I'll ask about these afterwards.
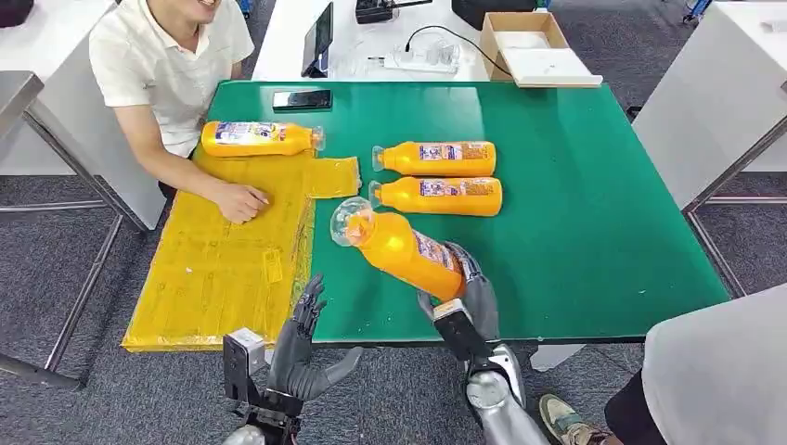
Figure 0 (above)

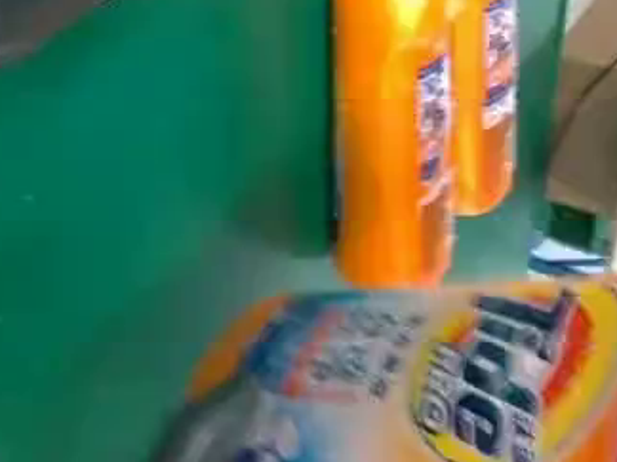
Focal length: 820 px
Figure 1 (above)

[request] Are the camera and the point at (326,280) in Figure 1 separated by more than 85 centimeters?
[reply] No.
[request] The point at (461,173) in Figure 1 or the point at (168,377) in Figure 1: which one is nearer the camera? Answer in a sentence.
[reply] The point at (168,377) in Figure 1 is closer.
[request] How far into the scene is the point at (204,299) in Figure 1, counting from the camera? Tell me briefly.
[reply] Close to 42 centimeters.
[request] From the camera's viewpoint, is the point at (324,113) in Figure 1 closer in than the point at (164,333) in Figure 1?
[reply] No.
